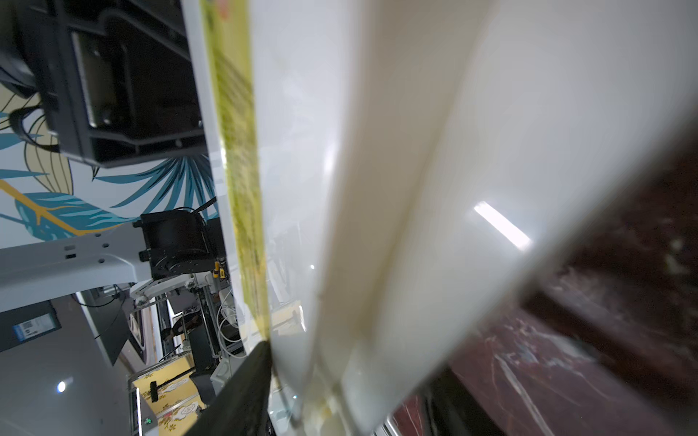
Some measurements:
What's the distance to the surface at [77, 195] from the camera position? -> 50.2 centimetres
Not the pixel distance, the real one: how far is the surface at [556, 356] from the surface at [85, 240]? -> 43.3 centimetres
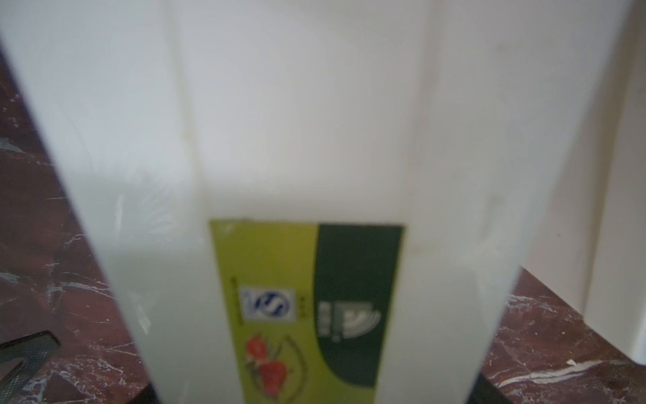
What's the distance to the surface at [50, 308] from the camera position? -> 18.9 centimetres
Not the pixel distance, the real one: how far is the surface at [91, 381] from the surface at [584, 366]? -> 46.5 centimetres
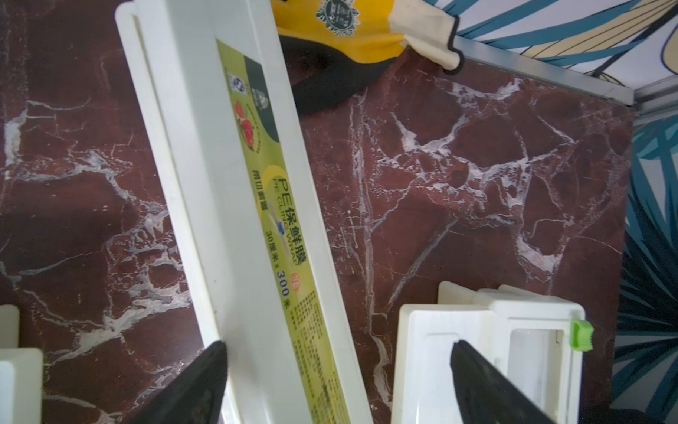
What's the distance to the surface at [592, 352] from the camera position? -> 30.6 centimetres
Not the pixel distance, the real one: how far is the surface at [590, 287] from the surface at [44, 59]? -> 59.9 centimetres
